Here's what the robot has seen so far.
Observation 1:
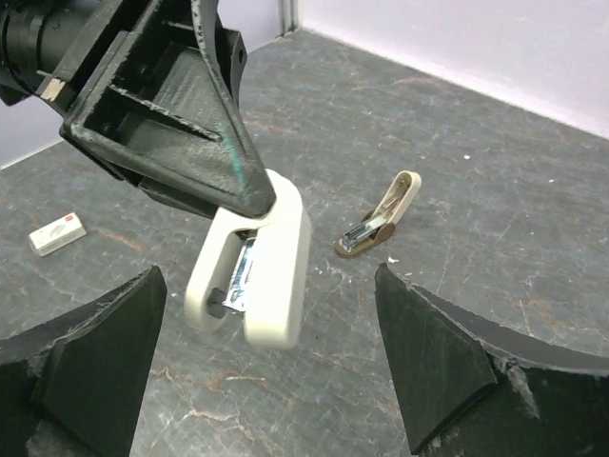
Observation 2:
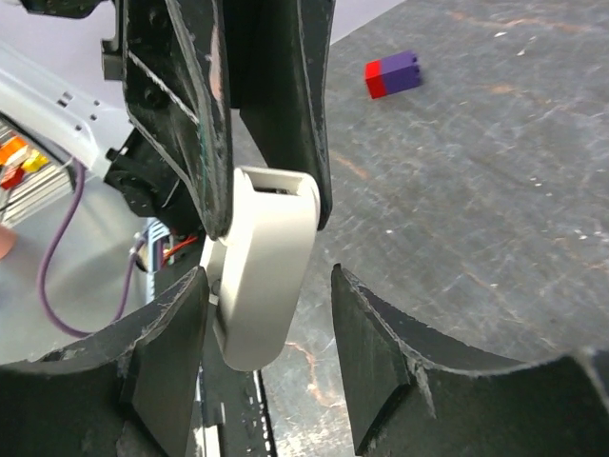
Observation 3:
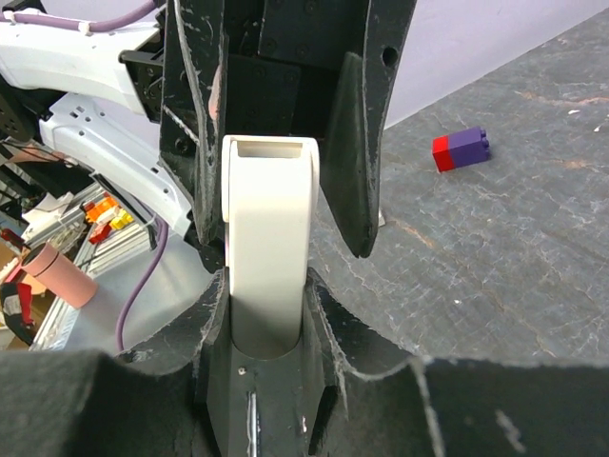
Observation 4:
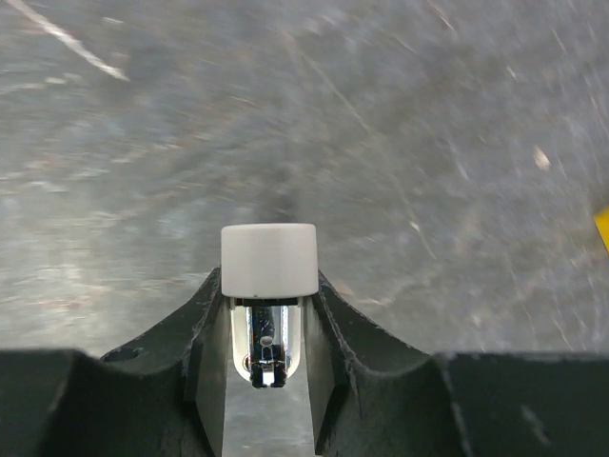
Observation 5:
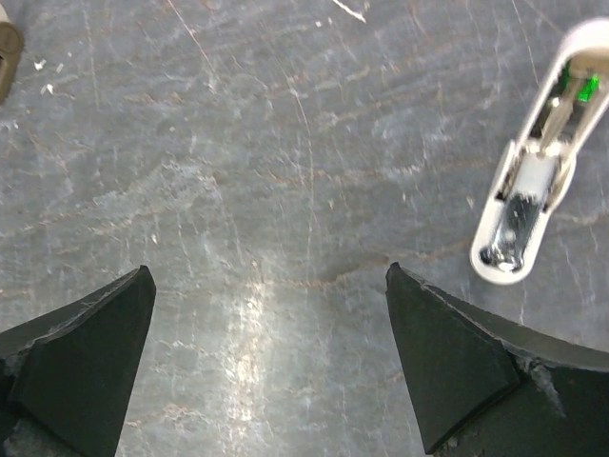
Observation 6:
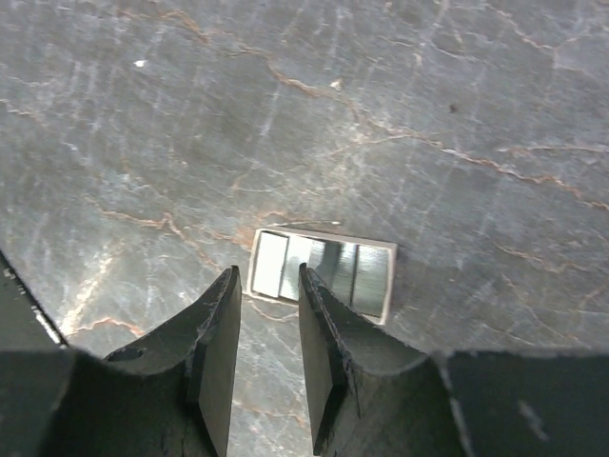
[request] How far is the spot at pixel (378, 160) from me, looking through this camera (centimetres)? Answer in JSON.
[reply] {"estimate_cm": 16}
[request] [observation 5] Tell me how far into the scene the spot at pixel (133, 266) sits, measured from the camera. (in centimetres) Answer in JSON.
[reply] {"estimate_cm": 26}
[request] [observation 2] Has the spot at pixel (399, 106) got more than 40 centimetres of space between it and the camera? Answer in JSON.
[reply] {"estimate": true}
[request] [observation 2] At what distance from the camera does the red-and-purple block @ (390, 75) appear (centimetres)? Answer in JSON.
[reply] {"estimate_cm": 49}
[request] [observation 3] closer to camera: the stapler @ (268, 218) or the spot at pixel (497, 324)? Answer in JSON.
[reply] {"estimate": "stapler @ (268, 218)"}
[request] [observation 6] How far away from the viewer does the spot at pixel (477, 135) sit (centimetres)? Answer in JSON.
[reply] {"estimate_cm": 15}
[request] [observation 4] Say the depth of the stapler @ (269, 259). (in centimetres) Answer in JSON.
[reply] {"estimate_cm": 11}
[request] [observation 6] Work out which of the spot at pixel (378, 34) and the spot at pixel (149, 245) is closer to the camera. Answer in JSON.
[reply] {"estimate": "spot at pixel (378, 34)"}
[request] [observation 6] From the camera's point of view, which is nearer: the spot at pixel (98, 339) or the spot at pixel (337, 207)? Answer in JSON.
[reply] {"estimate": "spot at pixel (337, 207)"}
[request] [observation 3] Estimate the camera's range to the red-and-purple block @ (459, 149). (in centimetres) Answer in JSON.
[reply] {"estimate_cm": 51}
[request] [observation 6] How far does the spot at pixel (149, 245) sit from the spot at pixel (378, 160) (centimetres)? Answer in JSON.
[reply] {"estimate_cm": 12}
